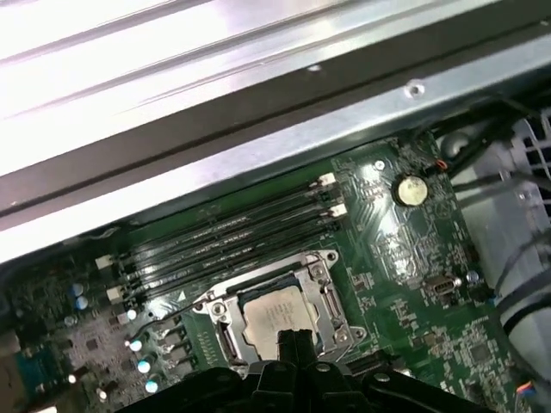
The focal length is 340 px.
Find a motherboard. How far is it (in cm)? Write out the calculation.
Pixel: (349, 249)
Opposite edges: (17, 274), (480, 273)
Span in the image = √((480 - 17)² + (274 - 273)²) = 463 px
True span ≈ 31.1 cm
Distance = focal length · true span / span in the image = 340 · 31.1 / 463 = 22.8 cm
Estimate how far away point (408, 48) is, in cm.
7.9
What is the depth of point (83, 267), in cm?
22.5
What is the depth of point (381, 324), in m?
0.23
